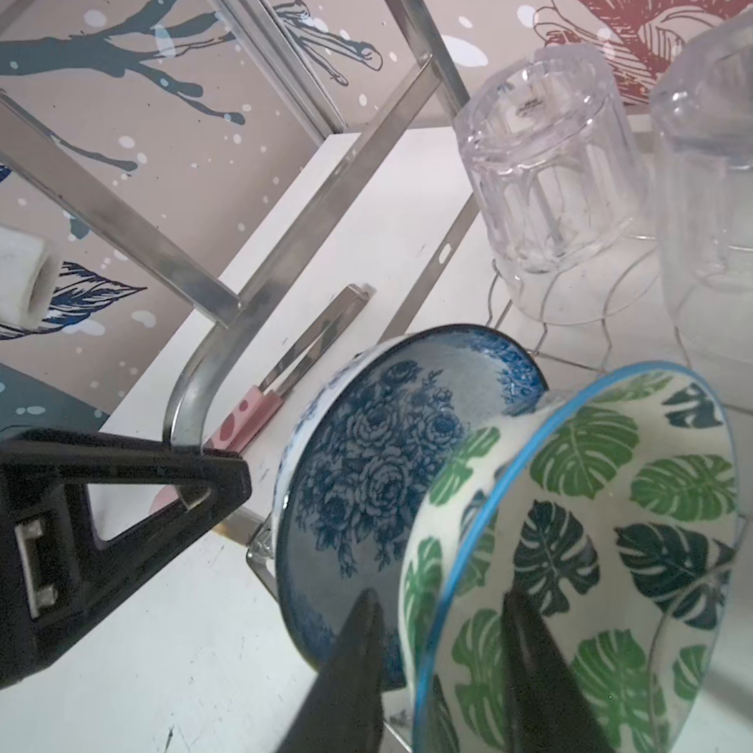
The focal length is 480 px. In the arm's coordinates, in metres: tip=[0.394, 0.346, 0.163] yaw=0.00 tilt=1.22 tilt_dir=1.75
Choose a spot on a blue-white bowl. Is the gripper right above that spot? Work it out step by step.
Blue-white bowl: at (375, 463)
Spot straight below the gripper: (437, 611)
Gap right in the picture ≈ -0.055 m
Gap up in the picture ≈ 0.068 m
Picture right, in the arm's axes = (cos(yaw), sin(yaw)) = (cos(0.00), sin(0.00)) = (1.000, 0.000)
Picture up, in the arm's axes = (-sin(yaw), cos(yaw)) = (0.000, 1.000)
Move = gap right × picture right + gap up × picture up = -0.055 × (1.000, 0.000) + 0.068 × (0.000, 1.000) = (-0.055, 0.068) m
Goal = tip + move = (0.394, 0.346) + (-0.055, 0.068) = (0.339, 0.414) m
Length of the move = √((-0.055)² + 0.068²) = 0.087 m
Lined up (within 0.02 m)? 0.087 ≥ 0.02, so no
